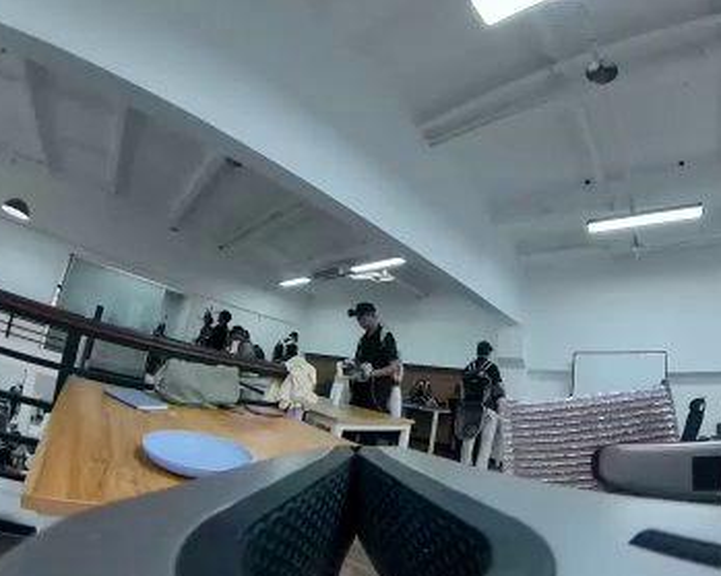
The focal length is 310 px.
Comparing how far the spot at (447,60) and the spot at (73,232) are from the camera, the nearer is the spot at (447,60).
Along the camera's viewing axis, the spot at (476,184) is 3.59m out.
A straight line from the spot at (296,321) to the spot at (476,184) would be 4.35m long.
